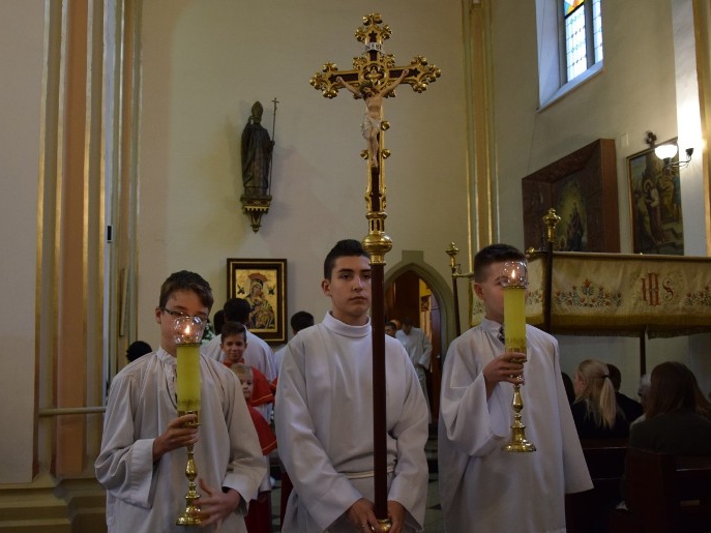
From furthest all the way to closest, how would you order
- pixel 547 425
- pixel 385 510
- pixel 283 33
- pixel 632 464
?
1. pixel 283 33
2. pixel 632 464
3. pixel 547 425
4. pixel 385 510

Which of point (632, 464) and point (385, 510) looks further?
point (632, 464)

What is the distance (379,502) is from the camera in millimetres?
2243

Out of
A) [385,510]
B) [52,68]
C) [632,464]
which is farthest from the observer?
[52,68]

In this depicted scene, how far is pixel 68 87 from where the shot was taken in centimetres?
510

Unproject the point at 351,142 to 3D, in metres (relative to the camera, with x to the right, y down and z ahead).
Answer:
(-0.06, -1.79, 10.91)

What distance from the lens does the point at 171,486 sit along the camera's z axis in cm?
228

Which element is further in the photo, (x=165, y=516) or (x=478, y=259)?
(x=478, y=259)

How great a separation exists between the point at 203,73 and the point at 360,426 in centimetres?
891

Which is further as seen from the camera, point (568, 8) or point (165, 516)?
point (568, 8)

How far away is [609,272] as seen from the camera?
5802 millimetres

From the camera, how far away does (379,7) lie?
11329 mm

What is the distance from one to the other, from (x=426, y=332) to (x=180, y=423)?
39.4 feet

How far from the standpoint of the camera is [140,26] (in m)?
10.4

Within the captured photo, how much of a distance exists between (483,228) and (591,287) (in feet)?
18.0

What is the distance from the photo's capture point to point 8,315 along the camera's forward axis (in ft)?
13.6

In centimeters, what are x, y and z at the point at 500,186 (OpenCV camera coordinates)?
(211, -116, 1103)

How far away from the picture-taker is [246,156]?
1021cm

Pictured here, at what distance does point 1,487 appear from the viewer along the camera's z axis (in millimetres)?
4045

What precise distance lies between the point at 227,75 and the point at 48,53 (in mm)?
6278

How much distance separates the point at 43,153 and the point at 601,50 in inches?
287

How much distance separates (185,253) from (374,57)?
8022mm

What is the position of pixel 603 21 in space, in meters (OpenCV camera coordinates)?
(2.92, -2.88, 8.94)
